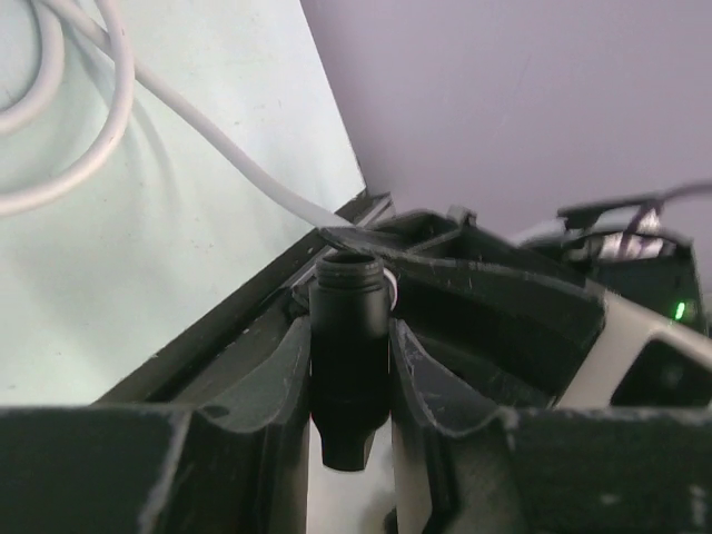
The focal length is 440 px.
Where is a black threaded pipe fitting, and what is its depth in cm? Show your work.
Location: (347, 334)
Edge pixels: (349, 253), (349, 471)
Apparent size = 471 − 253 = 218 px
True size ≈ 6.4 cm
Depth = focal length × true size ÷ apparent size = 440 × 6.4 ÷ 218 = 12.9 cm
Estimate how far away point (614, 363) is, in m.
0.193
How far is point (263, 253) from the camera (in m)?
0.521
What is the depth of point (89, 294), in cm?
33.5
